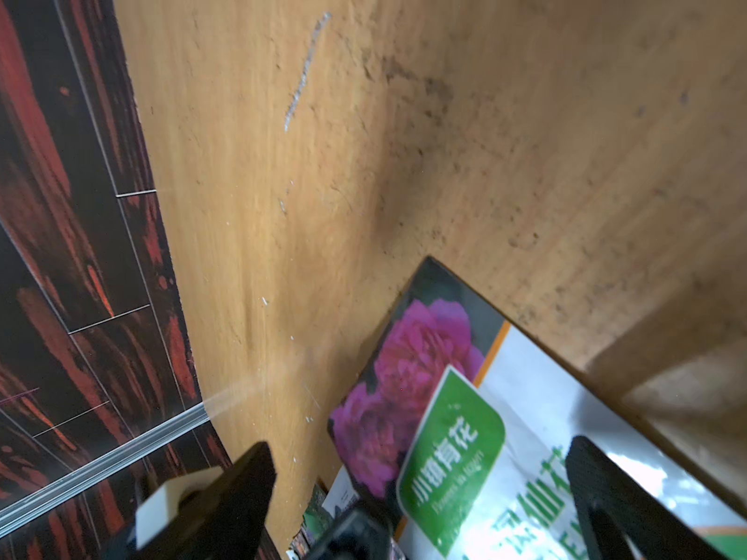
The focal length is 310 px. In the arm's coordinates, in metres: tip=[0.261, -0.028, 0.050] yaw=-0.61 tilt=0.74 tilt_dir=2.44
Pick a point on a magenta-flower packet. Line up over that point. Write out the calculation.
Magenta-flower packet: pixel (425, 369)
Spot straight below the gripper: (484, 384)
Error right in the picture ≈ -0.028 m
Error up in the picture ≈ -0.006 m (measured in the arm's xy plane; from this camera angle, the point appears above the landing spot)
Picture right, in the arm's axes = (cos(yaw), sin(yaw)) = (cos(-0.61), sin(-0.61)) = (0.820, -0.573)
Picture up, in the arm's axes = (-sin(yaw), cos(yaw)) = (0.573, 0.820)
Move = error right · picture right + error up · picture up = -0.028 · (0.820, -0.573) + (-0.006) · (0.573, 0.820) = (-0.026, 0.011) m
Goal = tip + move = (0.261, -0.028) + (-0.026, 0.011) = (0.235, -0.017) m
Distance to move = √((-0.026)² + 0.011²) = 0.028 m
Lined up already (within 0.02 m)? 0.028 ≥ 0.02, so no
